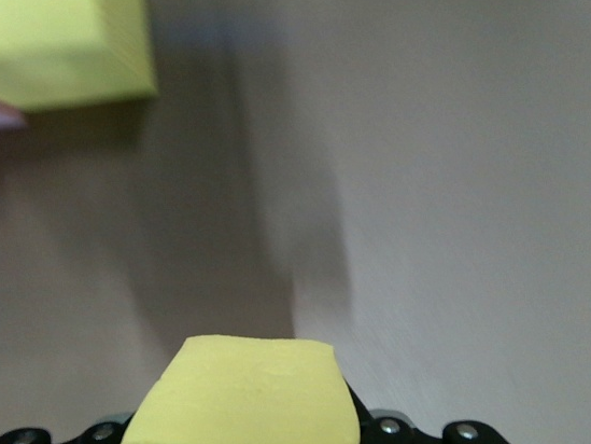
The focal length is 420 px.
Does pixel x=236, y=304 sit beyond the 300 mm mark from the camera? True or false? False
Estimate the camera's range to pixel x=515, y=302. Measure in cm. 20.3 cm
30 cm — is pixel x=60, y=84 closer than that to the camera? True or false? True
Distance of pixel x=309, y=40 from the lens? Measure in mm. 195 mm
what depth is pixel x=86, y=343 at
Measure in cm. 19.7 cm
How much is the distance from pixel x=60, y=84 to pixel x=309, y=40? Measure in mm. 109 mm
